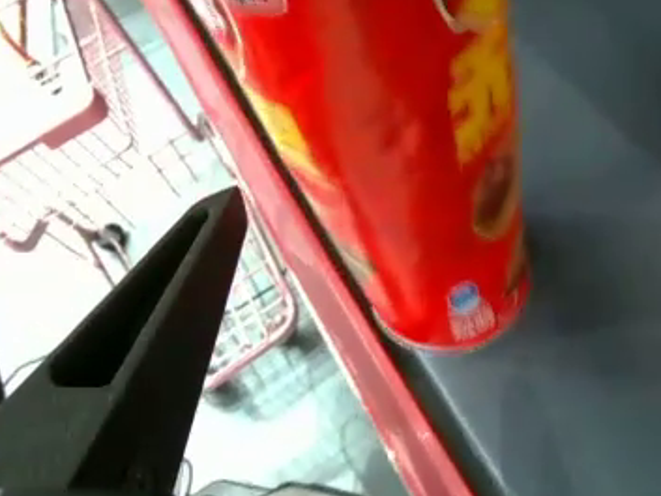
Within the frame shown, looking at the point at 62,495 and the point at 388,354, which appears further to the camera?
the point at 388,354

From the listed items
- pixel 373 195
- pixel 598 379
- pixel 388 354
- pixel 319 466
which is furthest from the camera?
pixel 319 466

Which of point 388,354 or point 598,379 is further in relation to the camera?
point 388,354

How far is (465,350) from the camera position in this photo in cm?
22.9

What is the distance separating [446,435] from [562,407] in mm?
44

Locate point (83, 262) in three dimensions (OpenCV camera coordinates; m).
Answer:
(-0.568, 0.034, 1.555)

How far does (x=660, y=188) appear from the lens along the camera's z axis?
0.236 meters

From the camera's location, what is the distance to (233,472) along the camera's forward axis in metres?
1.237

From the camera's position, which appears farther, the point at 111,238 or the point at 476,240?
the point at 111,238

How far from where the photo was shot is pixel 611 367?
0.683ft

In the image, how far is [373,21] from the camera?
0.108 m

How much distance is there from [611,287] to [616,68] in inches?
4.68

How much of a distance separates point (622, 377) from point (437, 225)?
0.099 m

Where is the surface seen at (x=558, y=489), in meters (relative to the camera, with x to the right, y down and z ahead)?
(0.075, 0.080, 0.194)

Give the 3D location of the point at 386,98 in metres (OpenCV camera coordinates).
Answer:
(0.012, -0.030, 0.124)

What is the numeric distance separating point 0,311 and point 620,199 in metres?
1.621

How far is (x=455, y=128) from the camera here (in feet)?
0.454

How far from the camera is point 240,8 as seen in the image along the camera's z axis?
10.8cm

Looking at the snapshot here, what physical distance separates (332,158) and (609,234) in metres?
0.146

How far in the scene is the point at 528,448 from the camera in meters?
0.204

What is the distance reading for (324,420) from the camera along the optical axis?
3.996 ft

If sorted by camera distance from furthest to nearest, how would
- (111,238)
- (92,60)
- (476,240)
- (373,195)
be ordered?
(111,238) → (92,60) → (476,240) → (373,195)

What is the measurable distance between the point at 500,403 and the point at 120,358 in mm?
158
